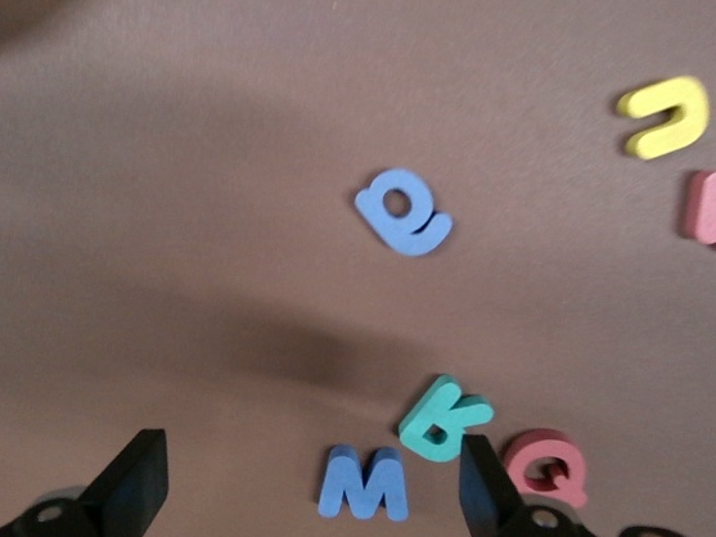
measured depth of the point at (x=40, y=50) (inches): 6.7
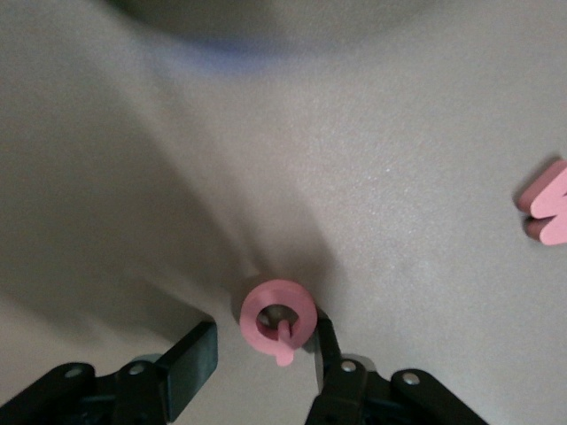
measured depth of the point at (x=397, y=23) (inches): 4.6
